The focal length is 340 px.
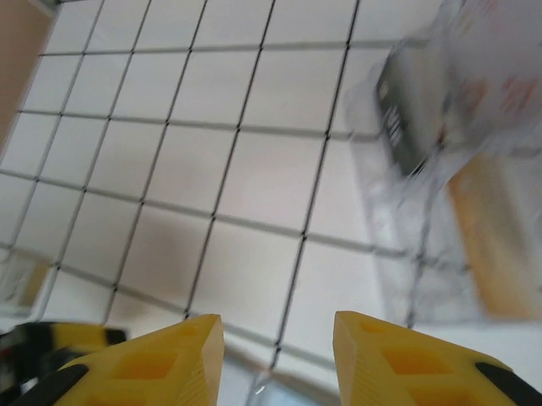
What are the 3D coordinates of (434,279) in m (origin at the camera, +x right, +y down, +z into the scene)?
(0.128, 0.057, 0.260)

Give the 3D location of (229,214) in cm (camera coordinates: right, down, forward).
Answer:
(-4.1, 0.8, 34.0)

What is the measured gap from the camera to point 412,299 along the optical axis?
262 millimetres

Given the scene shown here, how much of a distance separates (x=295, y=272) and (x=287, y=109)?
16.6 cm

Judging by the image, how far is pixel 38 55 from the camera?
0.54m

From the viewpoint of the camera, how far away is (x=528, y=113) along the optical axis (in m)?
0.17

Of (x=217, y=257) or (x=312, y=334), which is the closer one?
(x=312, y=334)

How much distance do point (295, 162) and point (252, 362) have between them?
18.8 centimetres

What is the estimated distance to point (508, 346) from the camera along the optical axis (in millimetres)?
234

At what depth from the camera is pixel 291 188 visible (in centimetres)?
32.2

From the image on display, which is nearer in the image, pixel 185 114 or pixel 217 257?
pixel 217 257

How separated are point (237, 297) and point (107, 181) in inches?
9.03

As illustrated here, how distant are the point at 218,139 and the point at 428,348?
1.082 feet

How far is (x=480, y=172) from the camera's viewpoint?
0.612 ft

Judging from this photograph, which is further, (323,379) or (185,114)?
(185,114)

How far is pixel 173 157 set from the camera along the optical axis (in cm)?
38.5

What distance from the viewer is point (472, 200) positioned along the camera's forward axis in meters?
0.20

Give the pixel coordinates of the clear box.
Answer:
(440, 194)
